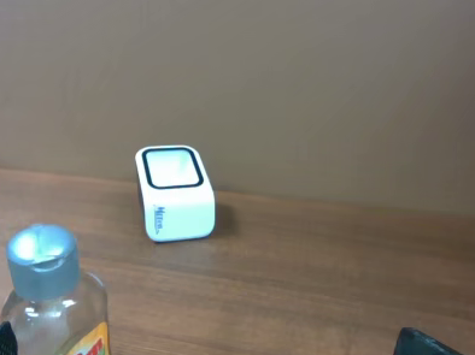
Question: left or right for the bottle
Reply in plain English.
Answer: The answer is left.

Question: Would a 0.2 meters advance of the TCP along its approach vector fall short of the bottle? True or false?
Answer: false

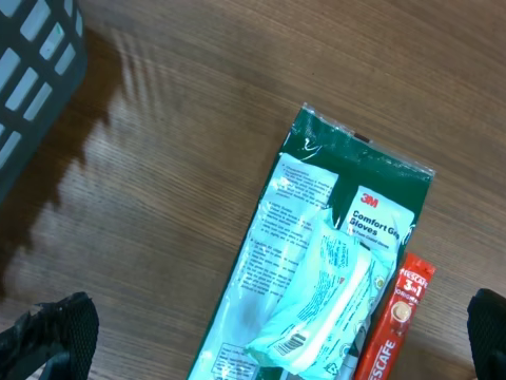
Question: left or right for the thin red coffee sachet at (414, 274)
Reply in plain English.
Answer: The answer is right.

Question: Would a 0.4 meters advance of the TCP along its approach vector fall short of the thin red coffee sachet? True or false?
Answer: false

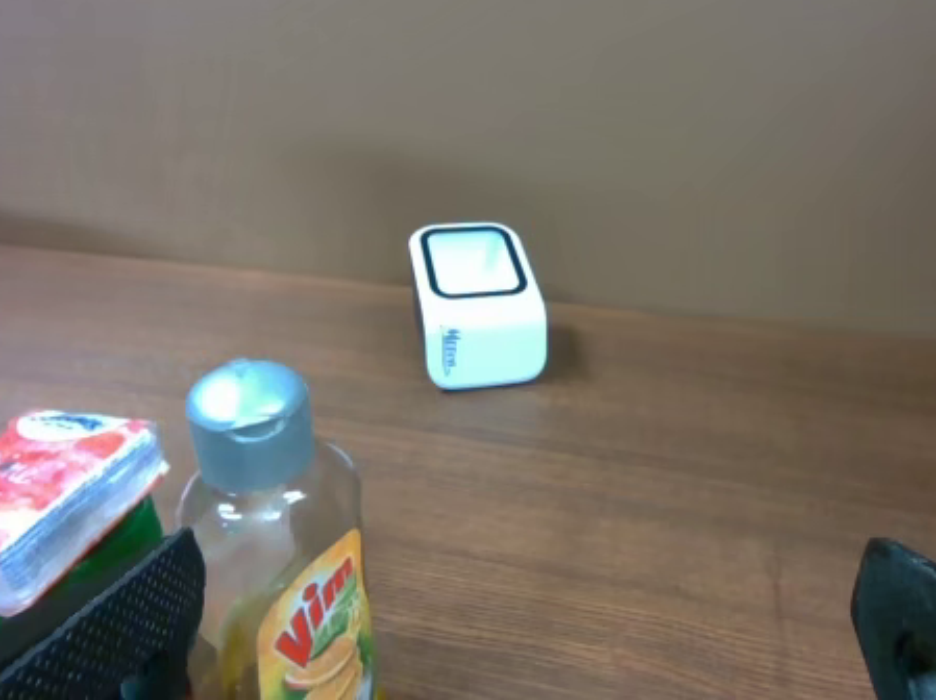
Question: left or right for the bottle at (269, 505)
Reply in plain English.
Answer: The answer is left.

Question: Would a 0.03 meters advance of the TCP along its approach vector fall short of the bottle at (269, 505)? True or false?
Answer: true

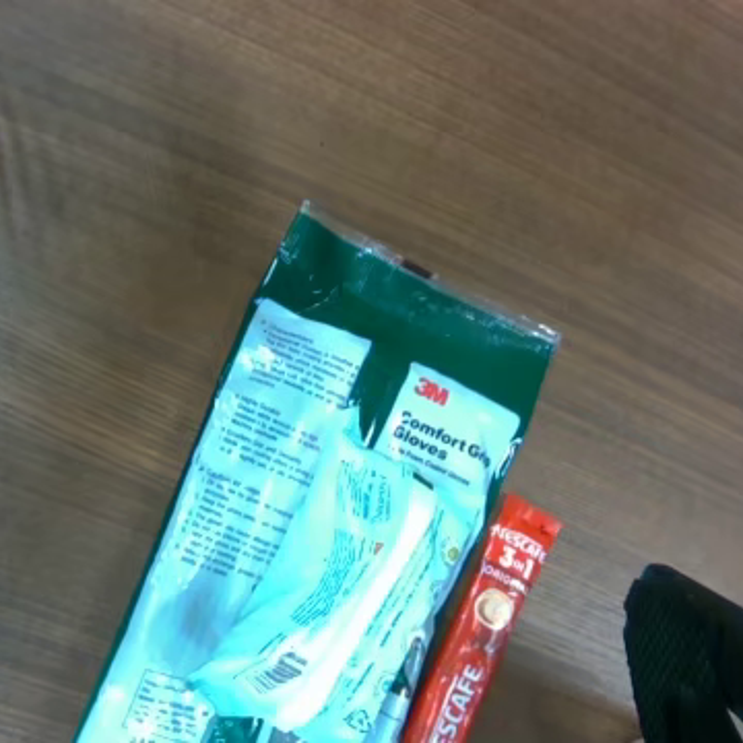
Question: left or right for the thin red coffee sachet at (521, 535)
Reply in plain English.
Answer: The answer is right.

Question: Would a 0.1 meters advance of the TCP along its approach vector fall short of the thin red coffee sachet? True or false?
Answer: true

